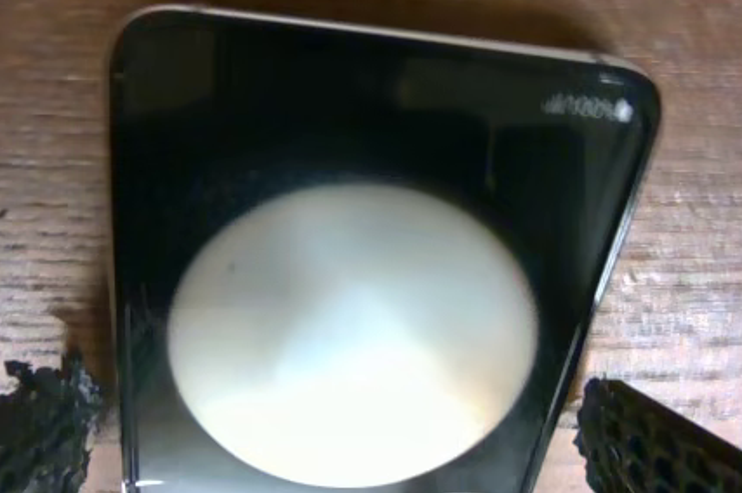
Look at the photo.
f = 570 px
Estimate the gripper-frame move that brings the fingertips to the phone @ (270, 103). Answer in a sentence.
Answer: I'd say 0.9 centimeters to the left, 5.2 centimeters up and 0.1 centimeters back.
